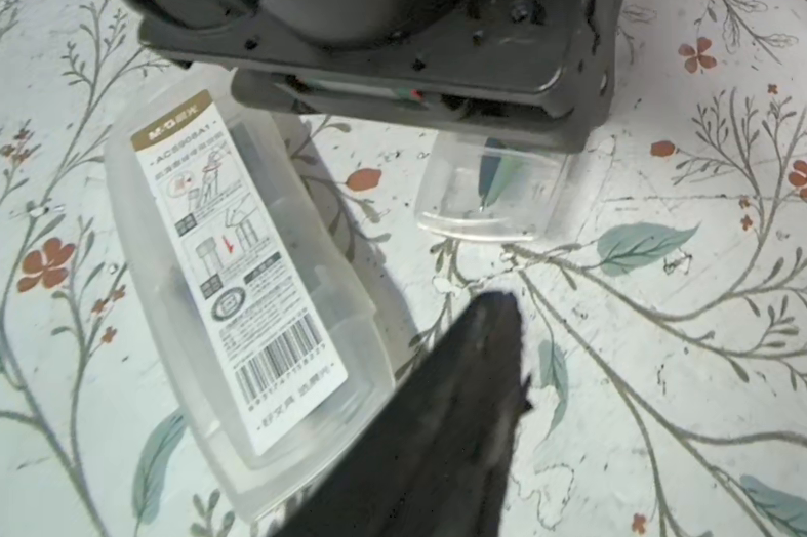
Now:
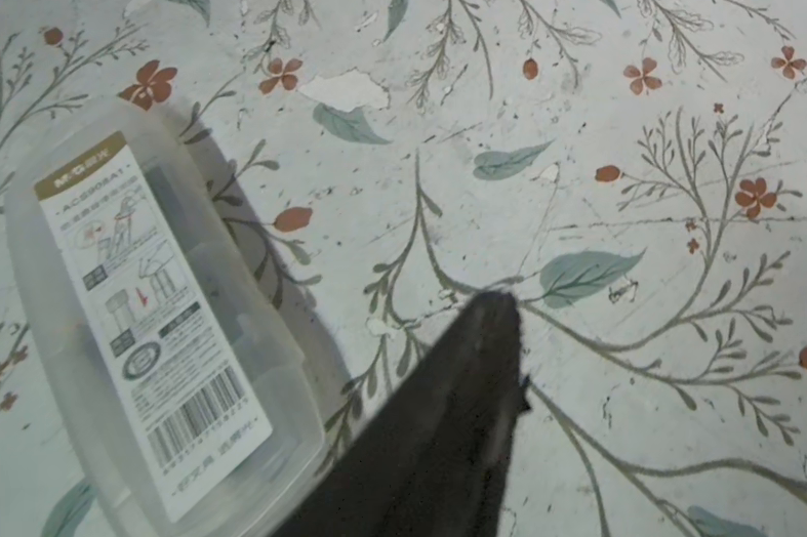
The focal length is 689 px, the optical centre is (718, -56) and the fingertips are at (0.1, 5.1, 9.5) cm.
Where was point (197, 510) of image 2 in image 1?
[280, 445]
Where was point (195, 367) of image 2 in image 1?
[277, 312]
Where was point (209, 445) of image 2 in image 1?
[290, 386]
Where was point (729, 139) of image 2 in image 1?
[783, 120]
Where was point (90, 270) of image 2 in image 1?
[182, 217]
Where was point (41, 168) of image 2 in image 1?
[136, 121]
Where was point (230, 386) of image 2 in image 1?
[308, 332]
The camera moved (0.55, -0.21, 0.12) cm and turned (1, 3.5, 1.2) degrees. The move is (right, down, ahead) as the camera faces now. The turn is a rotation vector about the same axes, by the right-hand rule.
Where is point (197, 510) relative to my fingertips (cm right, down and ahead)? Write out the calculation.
Match in image 1: (280, 445)
Lens distortion: small
Without the rotation = (280, 445) rotated by (-1, -3.5, -1.2) degrees = (223, 496)
Parallax in x = 223 - 197 = 26 px
Pixels from centre = 223 - 718 = -495 px
Depth = (focal length · move right - pixels from centre · move ahead) / parallax = (689 · 0.55 - (-495) · 0.12) / 26 = (378.95 - (-59.4)) / 26 = 438.35 / 26 = 16.9 cm
Right of the camera ≈ -12.8 cm
Down from the camera ≈ 13.1 cm
From the fingertips = (right, down, depth) - fingertips = (-12.8, 13.1, 16.9) - (0.1, 5.1, 9.5) = (-12.9, 8.0, 7.4) cm
Would closing now pinch that exact spot? no
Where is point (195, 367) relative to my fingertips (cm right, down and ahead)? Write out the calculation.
Match in image 1: (277, 312)
Lens distortion: small
Without the rotation = (277, 312) rotated by (-1, -3.5, -1.2) degrees = (219, 354)
Parallax in x = 219 - 195 = 24 px
Pixels from centre = 219 - 718 = -499 px
Depth = (focal length · move right - pixels from centre · move ahead) / parallax = (689 · 0.55 - (-499) · 0.12) / 24 = (378.95 - (-59.88)) / 24 = 438.83 / 24 = 18.3 cm
Right of the camera ≈ -13.9 cm
Down from the camera ≈ 10.5 cm
From the fingertips = (right, down, depth) - fingertips = (-13.9, 10.5, 18.3) - (0.1, 5.1, 9.5) = (-14.0, 5.4, 8.8) cm
Would closing now pinch that exact spot? no
